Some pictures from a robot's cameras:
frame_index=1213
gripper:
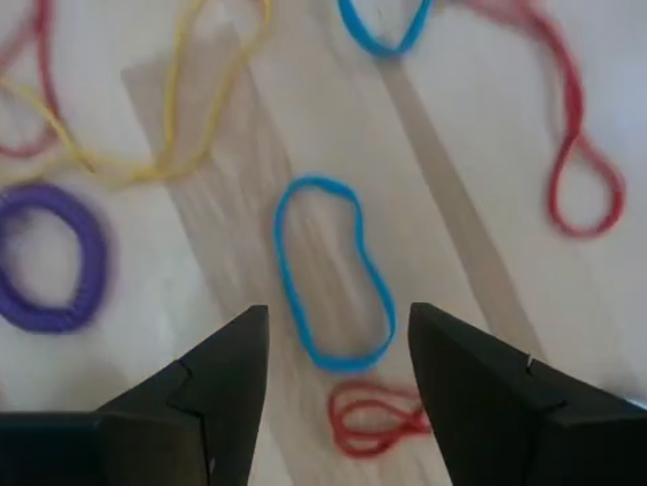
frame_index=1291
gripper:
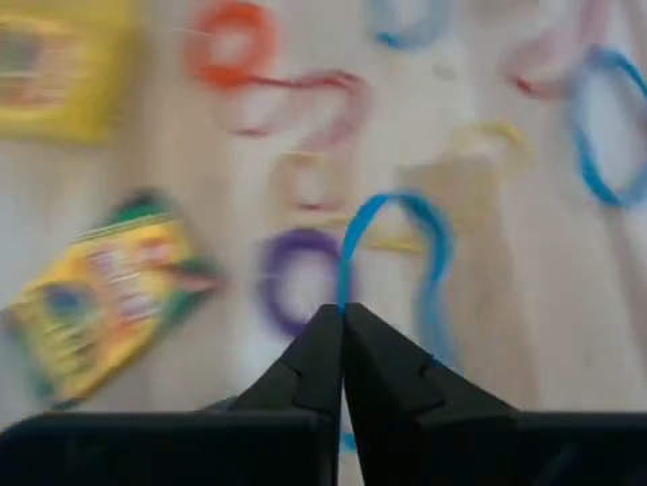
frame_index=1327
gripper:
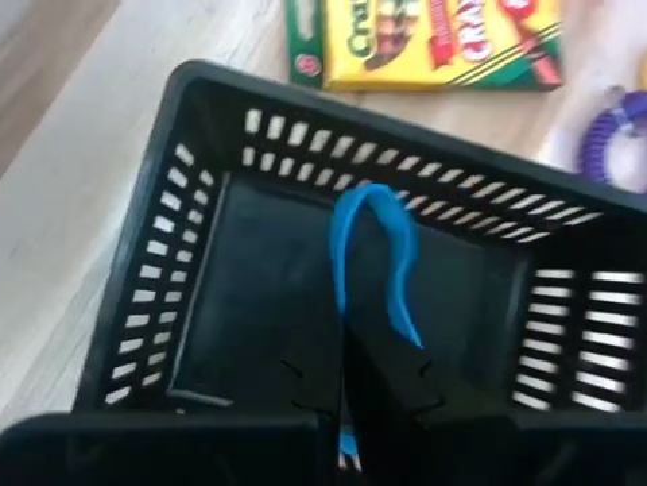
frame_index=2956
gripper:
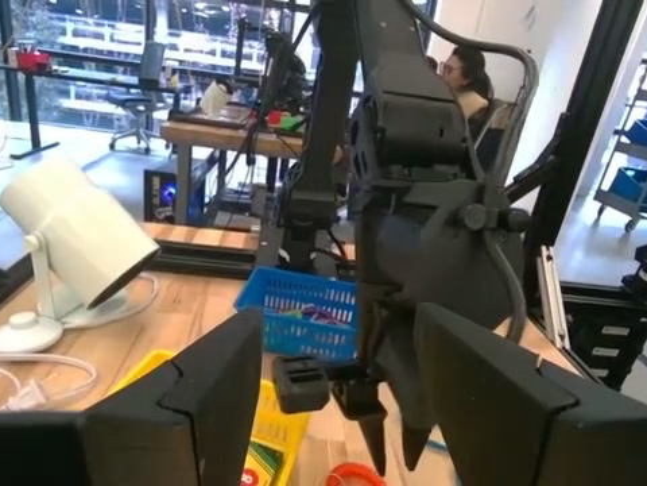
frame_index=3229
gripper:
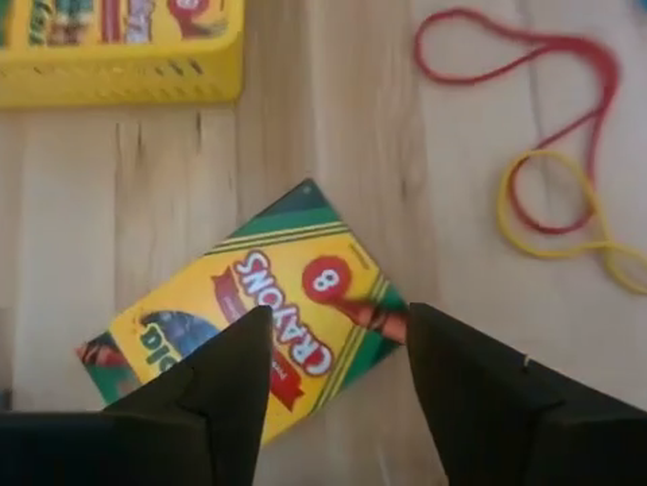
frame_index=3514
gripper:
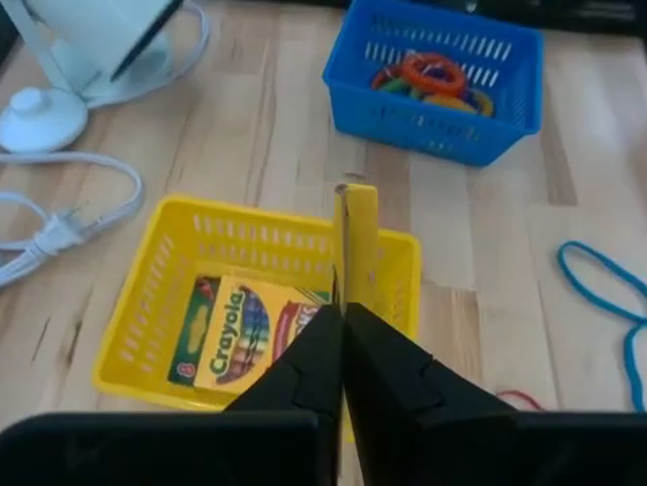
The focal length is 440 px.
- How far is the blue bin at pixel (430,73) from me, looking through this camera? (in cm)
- 35.8 cm.
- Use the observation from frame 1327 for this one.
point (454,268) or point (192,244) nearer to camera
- Point (192,244).
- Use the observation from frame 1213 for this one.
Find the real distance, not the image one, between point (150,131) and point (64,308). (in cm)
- 7.3 cm.
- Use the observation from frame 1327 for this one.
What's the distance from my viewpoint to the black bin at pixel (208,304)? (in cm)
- 15.6 cm.
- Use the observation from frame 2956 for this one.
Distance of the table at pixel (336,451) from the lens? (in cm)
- 38.7 cm.
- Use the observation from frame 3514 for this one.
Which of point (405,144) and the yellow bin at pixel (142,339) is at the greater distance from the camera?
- Point (405,144).
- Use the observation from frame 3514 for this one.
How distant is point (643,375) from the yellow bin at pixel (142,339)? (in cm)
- 30.8 cm.
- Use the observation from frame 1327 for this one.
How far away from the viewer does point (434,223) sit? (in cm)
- 16.9 cm.
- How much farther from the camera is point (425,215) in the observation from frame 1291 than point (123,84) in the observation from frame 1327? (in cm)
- 5.9 cm.
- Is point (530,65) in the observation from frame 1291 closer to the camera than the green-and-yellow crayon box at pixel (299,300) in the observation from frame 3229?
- Nope.
